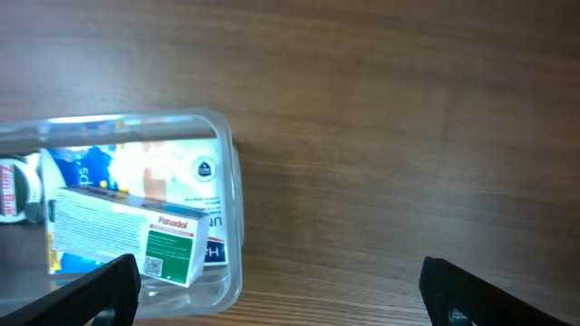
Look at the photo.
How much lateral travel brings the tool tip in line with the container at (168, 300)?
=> About 83 mm left, I think.
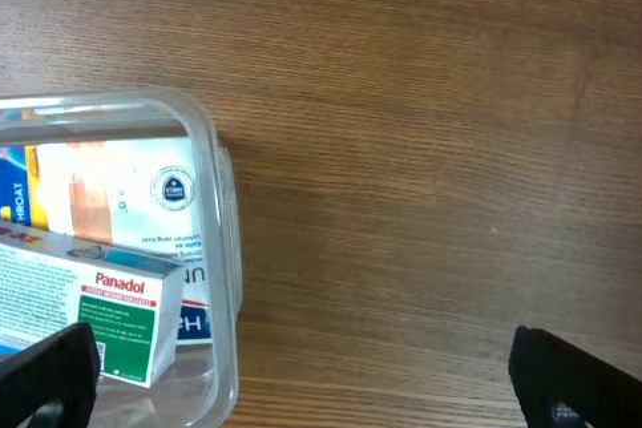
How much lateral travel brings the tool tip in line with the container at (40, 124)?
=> About 137 mm left, I think.
